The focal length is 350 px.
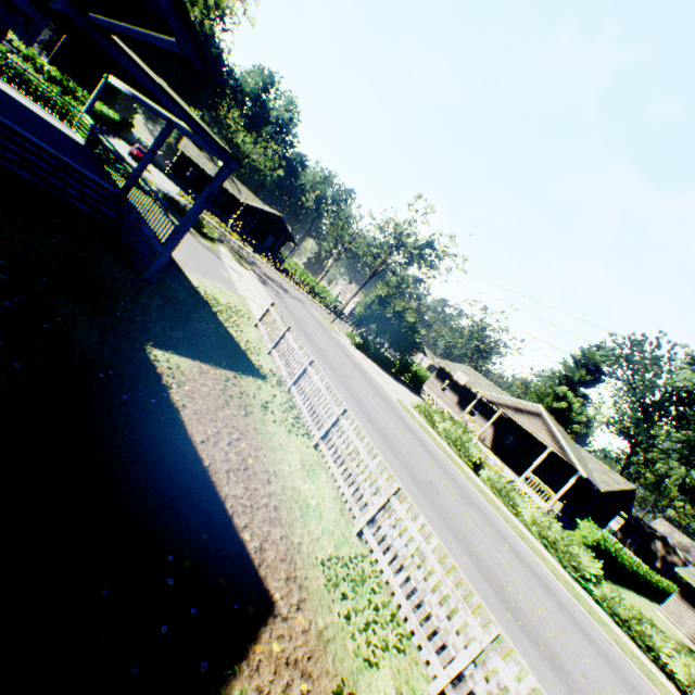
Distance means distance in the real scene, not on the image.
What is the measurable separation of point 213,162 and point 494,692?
65837 mm

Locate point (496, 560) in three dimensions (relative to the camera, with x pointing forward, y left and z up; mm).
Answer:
(11180, -4804, -6865)

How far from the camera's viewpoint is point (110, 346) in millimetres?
6289

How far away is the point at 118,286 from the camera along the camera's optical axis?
342 inches

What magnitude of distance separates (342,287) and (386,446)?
66.1 metres

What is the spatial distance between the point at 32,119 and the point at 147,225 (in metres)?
7.49

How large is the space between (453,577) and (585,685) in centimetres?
665

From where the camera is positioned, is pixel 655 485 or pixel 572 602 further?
pixel 655 485

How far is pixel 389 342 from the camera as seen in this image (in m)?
41.1

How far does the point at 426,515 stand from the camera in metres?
10.3

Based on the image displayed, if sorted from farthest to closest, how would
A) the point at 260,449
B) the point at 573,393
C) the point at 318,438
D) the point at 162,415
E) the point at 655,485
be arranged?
the point at 655,485, the point at 573,393, the point at 318,438, the point at 260,449, the point at 162,415

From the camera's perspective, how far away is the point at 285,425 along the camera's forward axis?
28.4ft

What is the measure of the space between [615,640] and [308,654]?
15.1 meters

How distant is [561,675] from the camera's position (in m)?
7.79

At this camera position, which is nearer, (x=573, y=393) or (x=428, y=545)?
(x=428, y=545)

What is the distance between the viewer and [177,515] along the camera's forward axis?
4320mm

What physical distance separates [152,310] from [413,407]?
866 inches

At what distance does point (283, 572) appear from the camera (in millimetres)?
4730

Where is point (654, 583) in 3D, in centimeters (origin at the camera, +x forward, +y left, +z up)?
(3133, -2766, -2129)

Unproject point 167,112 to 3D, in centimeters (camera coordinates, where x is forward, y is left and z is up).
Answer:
(1297, 671, 877)

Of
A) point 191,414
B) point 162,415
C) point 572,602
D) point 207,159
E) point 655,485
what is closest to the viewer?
point 162,415

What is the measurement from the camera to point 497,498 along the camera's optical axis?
65.3ft

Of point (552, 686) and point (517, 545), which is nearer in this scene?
point (552, 686)
